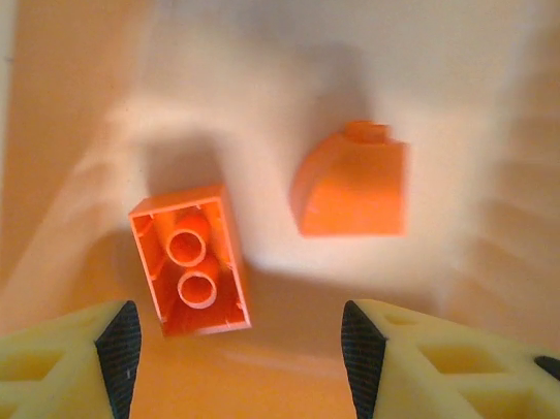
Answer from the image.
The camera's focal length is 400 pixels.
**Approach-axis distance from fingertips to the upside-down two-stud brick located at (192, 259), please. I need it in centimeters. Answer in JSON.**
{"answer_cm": 4.0}

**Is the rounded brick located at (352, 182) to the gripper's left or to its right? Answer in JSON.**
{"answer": "right"}

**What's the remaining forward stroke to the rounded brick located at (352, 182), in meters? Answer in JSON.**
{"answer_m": 0.036}

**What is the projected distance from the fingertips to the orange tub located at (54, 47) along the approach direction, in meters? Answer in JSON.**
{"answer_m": 0.032}

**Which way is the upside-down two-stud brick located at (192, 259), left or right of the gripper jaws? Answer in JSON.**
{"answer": "left"}

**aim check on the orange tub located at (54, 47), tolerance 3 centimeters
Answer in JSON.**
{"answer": false}

